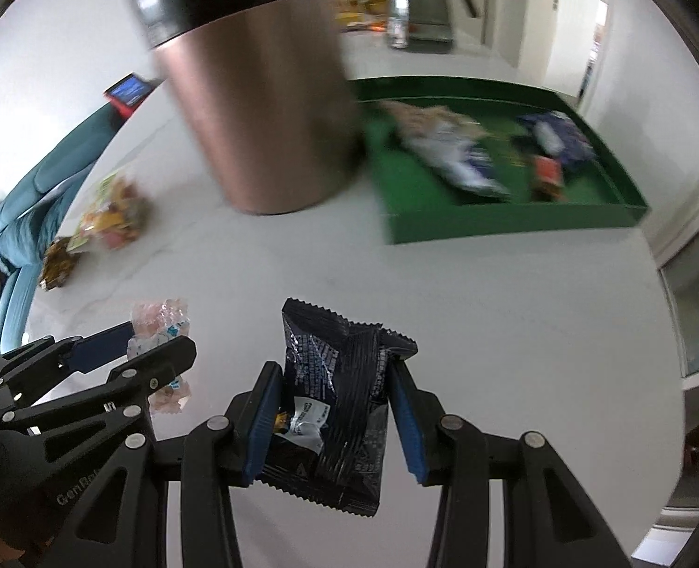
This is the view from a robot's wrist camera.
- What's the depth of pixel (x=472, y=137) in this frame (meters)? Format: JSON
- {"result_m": 0.233}
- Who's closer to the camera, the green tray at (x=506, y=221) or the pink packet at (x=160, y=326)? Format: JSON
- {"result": "pink packet"}
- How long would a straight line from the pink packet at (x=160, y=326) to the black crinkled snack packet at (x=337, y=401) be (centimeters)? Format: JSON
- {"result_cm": 11.2}
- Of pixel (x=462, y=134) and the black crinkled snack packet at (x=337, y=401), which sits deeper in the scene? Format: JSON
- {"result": "pixel (x=462, y=134)"}
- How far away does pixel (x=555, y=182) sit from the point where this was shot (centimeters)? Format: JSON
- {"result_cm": 20.1}
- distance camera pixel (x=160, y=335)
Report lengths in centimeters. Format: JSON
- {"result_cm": 13.5}
